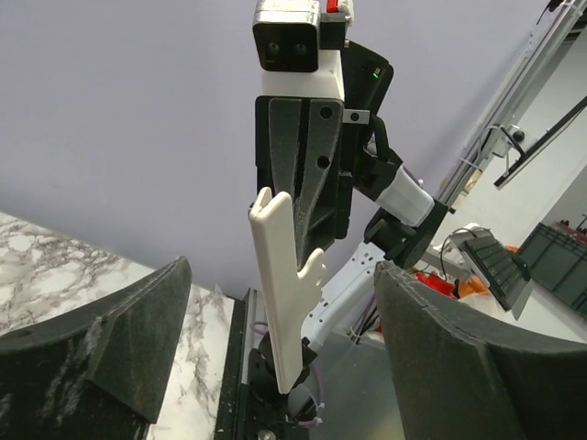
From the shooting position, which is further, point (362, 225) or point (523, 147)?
point (362, 225)

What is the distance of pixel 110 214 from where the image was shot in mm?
797

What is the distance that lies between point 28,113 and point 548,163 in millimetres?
2969

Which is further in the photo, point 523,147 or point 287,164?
point 523,147

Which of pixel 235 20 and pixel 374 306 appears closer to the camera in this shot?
pixel 235 20

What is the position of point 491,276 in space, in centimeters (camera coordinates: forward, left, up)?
(66.3, -36.3, -9.7)

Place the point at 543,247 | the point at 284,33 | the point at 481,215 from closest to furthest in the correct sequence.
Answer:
the point at 284,33, the point at 543,247, the point at 481,215

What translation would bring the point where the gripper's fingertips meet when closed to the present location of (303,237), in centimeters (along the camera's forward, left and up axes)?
(5.9, -1.0, 1.1)

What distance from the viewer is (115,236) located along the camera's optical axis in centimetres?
81.5

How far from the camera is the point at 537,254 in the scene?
2.386m

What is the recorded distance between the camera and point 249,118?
0.745 m

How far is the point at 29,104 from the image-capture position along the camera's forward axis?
70.5 centimetres

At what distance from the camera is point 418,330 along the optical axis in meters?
0.097

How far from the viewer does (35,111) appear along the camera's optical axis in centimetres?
71.0

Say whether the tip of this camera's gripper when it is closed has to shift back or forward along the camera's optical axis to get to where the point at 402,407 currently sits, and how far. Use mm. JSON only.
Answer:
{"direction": "back", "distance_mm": 36}

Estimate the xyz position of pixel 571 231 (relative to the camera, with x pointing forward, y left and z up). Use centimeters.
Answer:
(227.8, -177.0, -4.5)

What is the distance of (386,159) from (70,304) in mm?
571

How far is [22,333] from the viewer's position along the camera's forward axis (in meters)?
0.076

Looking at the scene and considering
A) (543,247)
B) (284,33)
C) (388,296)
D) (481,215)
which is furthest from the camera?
(481,215)

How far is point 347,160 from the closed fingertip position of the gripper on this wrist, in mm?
141

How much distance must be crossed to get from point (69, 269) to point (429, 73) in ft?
2.618

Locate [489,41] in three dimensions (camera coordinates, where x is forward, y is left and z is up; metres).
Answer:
(0.696, -0.379, 0.358)

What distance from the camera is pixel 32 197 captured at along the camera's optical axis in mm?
770

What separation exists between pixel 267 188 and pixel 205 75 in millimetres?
660

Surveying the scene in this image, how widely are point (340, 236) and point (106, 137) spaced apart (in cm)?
66.1

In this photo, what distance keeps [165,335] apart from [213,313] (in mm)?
677

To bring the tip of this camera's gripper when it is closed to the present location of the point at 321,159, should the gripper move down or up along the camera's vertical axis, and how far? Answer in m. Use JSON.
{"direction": "up", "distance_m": 0.060}
